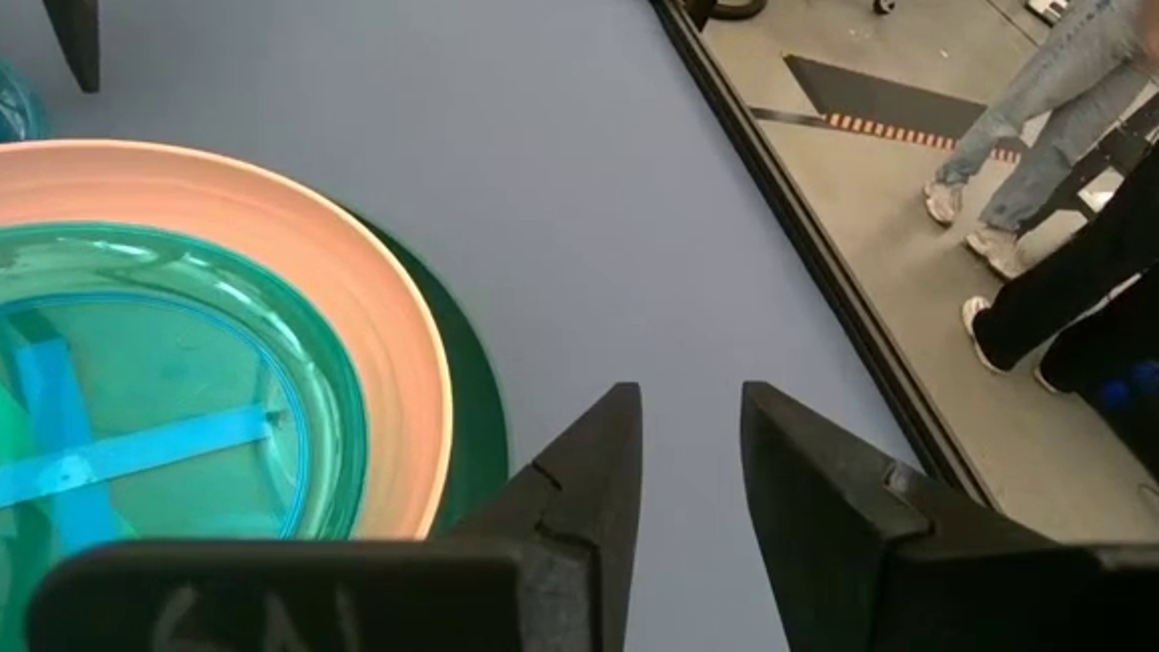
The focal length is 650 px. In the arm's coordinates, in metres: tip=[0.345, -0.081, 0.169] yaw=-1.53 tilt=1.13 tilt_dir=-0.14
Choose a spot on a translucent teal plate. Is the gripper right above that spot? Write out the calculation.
Translucent teal plate: at (121, 413)
Where the gripper would land: below the image
Offset right in the image ≈ -0.126 m
Offset up in the image ≈ 0.044 m
Image right, in the arm's axes = (cos(yaw), sin(yaw)) = (cos(-1.53), sin(-1.53)) = (0.041, -0.999)
Image up, in the arm's axes = (-sin(yaw), cos(yaw)) = (0.999, 0.041)
Move = offset right × image right + offset up × image up = -0.126 × (0.041, -0.999) + 0.044 × (0.999, 0.041) = (0.039, 0.128) m
New position = tip + move = (0.345, -0.081) + (0.039, 0.128) = (0.384, 0.047) m
Length of the move = √(0.039² + 0.128²) = 0.134 m
Lined up (within 0.02 m)? 0.134 ≥ 0.02, so no
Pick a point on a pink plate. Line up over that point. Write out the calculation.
Pink plate: at (283, 251)
Where the gripper would land: below the image
Offset right in the image ≈ -0.101 m
Offset up in the image ≈ 0.105 m
Image right, in the arm's axes = (cos(yaw), sin(yaw)) = (cos(-1.53), sin(-1.53)) = (0.041, -0.999)
Image up, in the arm's axes = (-sin(yaw), cos(yaw)) = (0.999, 0.041)
Move = offset right × image right + offset up × image up = -0.101 × (0.041, -0.999) + 0.105 × (0.999, 0.041) = (0.101, 0.105) m
New position = tip + move = (0.345, -0.081) + (0.101, 0.105) = (0.446, 0.024) m
Length of the move = √(0.101² + 0.105²) = 0.146 m
Lined up before moving (within 0.02 m)? 0.146 ≥ 0.02, so no
